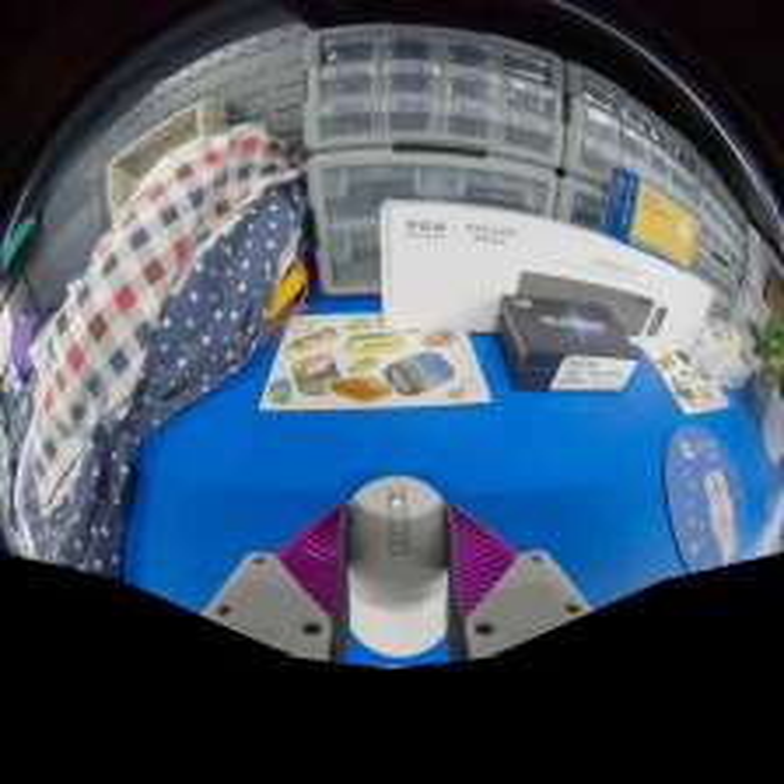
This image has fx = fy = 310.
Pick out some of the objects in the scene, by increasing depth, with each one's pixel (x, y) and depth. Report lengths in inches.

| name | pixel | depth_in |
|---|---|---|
| black box | [544, 344] | 9.6 |
| gray plastic drawer organizer | [579, 201] | 10.1 |
| gray plastic drawer organizer | [348, 194] | 11.0 |
| sticker sheet | [323, 362] | 11.9 |

